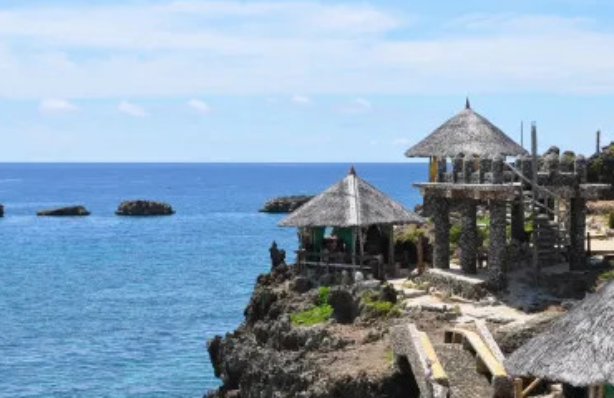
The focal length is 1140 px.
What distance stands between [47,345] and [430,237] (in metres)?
19.9

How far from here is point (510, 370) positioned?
20.0 m

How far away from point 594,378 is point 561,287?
2127 cm

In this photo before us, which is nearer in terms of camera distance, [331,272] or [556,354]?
[556,354]

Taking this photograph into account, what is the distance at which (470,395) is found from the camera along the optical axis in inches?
1012

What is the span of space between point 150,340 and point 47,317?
10.4m

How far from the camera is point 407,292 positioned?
39097 millimetres

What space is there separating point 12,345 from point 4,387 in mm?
9630

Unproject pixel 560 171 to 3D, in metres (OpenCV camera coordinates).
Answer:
(9.34, -1.02, 41.79)

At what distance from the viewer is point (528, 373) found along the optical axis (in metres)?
19.4

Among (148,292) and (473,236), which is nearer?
(473,236)

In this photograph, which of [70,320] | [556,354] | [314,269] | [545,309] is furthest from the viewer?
[70,320]

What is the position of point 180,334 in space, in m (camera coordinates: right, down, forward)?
(-6.54, 6.99, 59.19)

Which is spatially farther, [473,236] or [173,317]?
[173,317]

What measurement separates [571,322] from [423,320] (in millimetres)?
14290

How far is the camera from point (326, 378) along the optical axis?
3064 cm

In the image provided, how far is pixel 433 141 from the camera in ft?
140

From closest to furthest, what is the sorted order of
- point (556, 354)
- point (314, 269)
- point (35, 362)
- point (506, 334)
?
point (556, 354), point (506, 334), point (314, 269), point (35, 362)

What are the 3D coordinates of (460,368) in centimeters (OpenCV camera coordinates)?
(374, 415, 2759)

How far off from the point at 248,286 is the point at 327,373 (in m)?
48.2

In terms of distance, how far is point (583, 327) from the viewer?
19.2 meters

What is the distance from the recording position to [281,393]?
33174mm

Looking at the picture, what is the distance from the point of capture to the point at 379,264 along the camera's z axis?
41549mm
